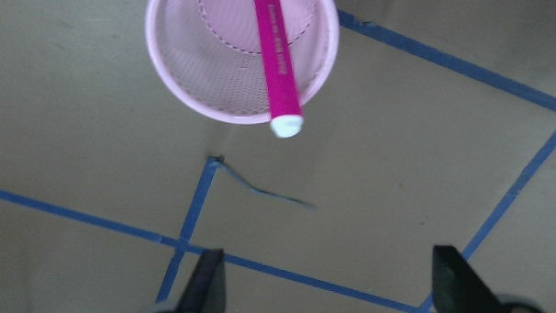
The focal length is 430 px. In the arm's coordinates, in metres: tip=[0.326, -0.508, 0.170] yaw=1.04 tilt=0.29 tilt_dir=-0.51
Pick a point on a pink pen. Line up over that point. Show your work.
Pink pen: pixel (282, 91)
Going straight down, the gripper lands at: (309, 100)
Offset right in the image ~ -0.016 m
Offset up in the image ~ 0.049 m
Image right, in the arm's axes = (cos(yaw), sin(yaw)) = (cos(1.04), sin(1.04)) = (0.506, 0.862)
Image up, in the arm's axes = (-sin(yaw), cos(yaw)) = (-0.862, 0.506)
Move = offset right * image right + offset up * image up = -0.016 * (0.506, 0.862) + 0.049 * (-0.862, 0.506) = (-0.050, 0.011) m
Goal = tip + move = (0.326, -0.508) + (-0.050, 0.011) = (0.276, -0.497) m
Length of the move = sqrt((-0.050)**2 + 0.011**2) = 0.051 m
Lined up already (within 0.02 m)? 0.051 >= 0.02, so no
